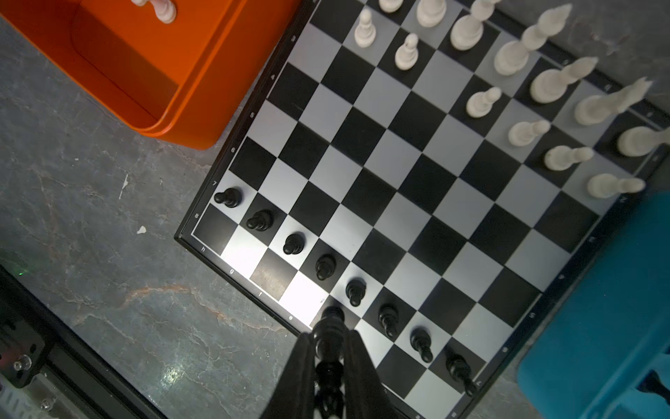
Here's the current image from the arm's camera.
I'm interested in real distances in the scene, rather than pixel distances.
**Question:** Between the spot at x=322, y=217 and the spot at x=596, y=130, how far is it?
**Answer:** 20.0 centimetres

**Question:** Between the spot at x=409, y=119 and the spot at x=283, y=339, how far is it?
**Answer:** 20.9 centimetres

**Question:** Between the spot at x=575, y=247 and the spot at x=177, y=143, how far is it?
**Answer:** 30.7 centimetres

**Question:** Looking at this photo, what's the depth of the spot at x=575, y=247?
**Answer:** 16.7 centimetres

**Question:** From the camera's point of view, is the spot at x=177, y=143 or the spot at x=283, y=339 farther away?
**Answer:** the spot at x=283, y=339

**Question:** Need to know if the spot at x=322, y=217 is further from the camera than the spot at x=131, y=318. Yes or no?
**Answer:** no

